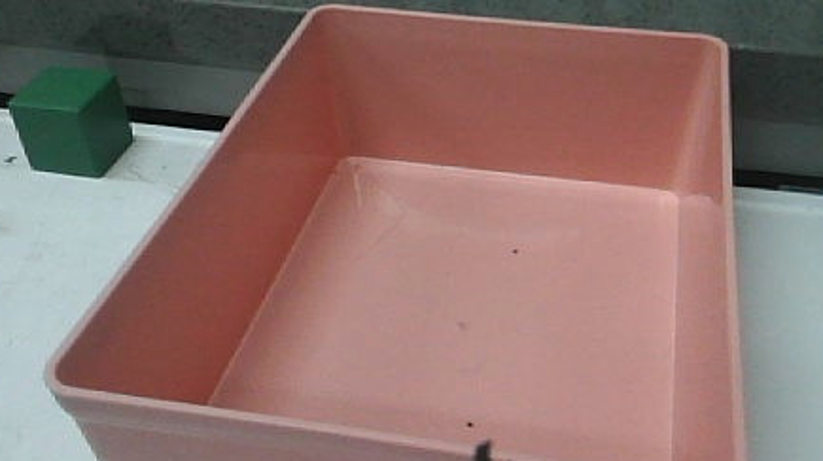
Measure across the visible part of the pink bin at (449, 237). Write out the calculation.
Physical size ≈ 23.7 cm
Edge pixels: (110, 284), (736, 336)
Size in pixels = √((736 - 110)² + (336 - 284)²) = 628 px
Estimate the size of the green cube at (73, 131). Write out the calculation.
Physical size ≈ 7.2 cm
Edge pixels: (55, 66), (86, 175)
Size in pixels = √((86 - 55)² + (175 - 66)²) = 113 px
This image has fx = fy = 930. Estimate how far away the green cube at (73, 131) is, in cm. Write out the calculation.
Depth = focal length · physical size / size in pixels = 930 · 7.2 / 113 = 59.3 cm
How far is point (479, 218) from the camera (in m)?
0.553
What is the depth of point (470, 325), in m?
0.485
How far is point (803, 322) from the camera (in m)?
0.491
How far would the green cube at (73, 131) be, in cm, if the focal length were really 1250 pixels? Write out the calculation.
Depth = focal length · physical size / size in pixels = 1250 · 7.2 / 113 = 79.6 cm
